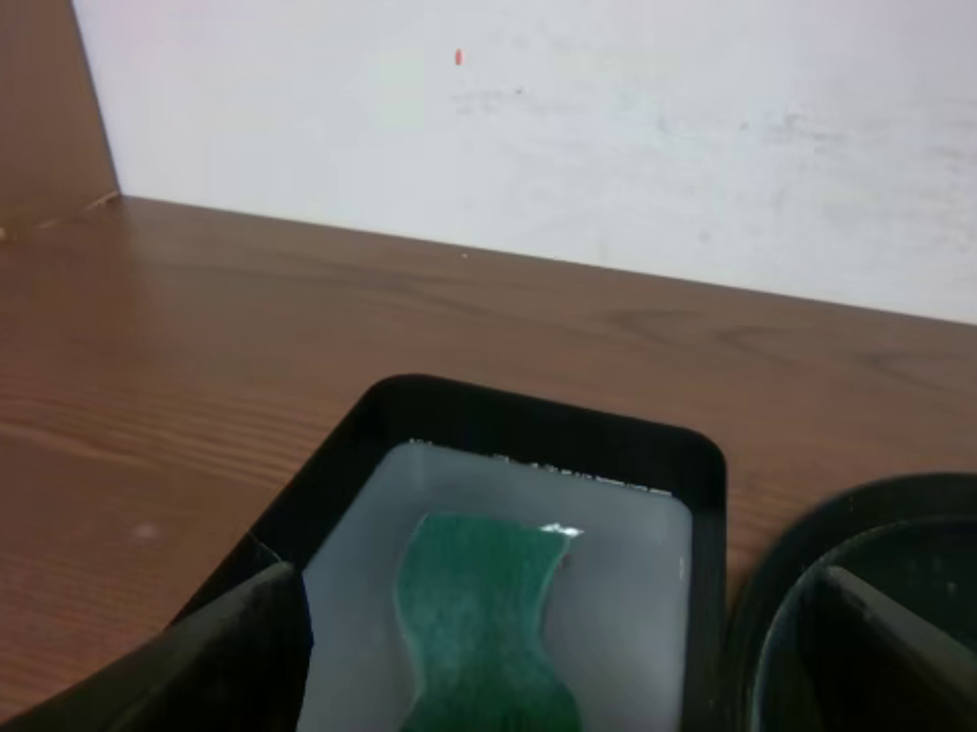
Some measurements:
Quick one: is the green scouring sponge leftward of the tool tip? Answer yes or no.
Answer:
Yes
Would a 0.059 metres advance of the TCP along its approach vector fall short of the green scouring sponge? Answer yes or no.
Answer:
Yes
